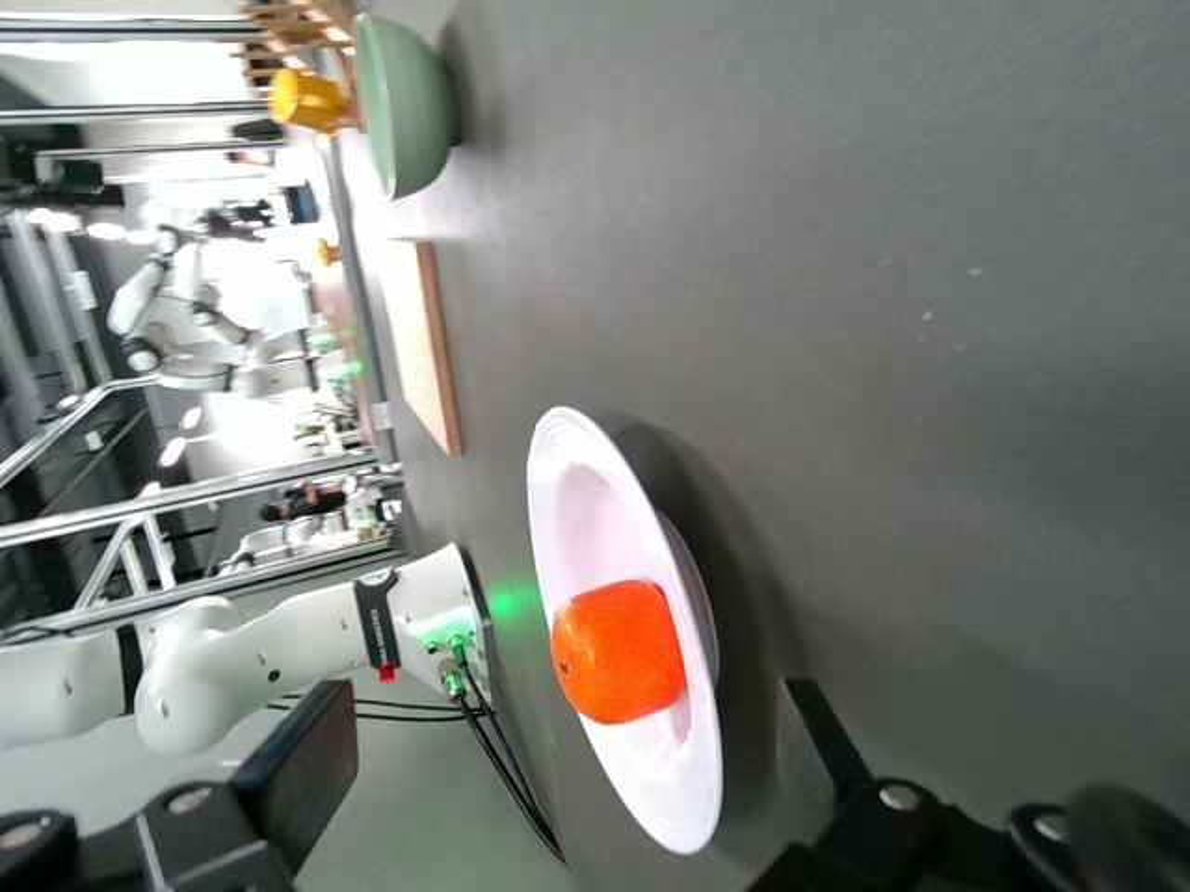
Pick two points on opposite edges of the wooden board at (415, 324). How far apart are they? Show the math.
True size ≈ 23.4 cm
Edges: (403, 240), (432, 434)
Apparent size = sqrt((432 - 403)^2 + (434 - 240)^2) = 196 px
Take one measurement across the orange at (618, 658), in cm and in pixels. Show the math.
True size ≈ 6.2 cm
Edges: (595, 589), (638, 718)
Apparent size = sqrt((638 - 595)^2 + (718 - 589)^2) = 136 px
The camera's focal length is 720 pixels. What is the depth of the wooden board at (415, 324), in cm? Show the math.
Distance from the camera = focal length * true size / apparent size = 720 * 23.4 / 196 = 86.0 cm
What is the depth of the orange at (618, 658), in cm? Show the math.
Distance from the camera = focal length * true size / apparent size = 720 * 6.2 / 136 = 32.8 cm
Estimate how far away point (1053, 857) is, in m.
0.089
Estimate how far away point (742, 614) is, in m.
0.291
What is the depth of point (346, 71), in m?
0.961
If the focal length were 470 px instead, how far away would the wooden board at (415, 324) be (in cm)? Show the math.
Distance from the camera = focal length * true size / apparent size = 470 * 23.4 / 196 = 56.1 cm
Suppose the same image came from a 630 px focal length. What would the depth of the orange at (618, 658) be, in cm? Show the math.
Distance from the camera = focal length * true size / apparent size = 630 * 6.2 / 136 = 28.7 cm
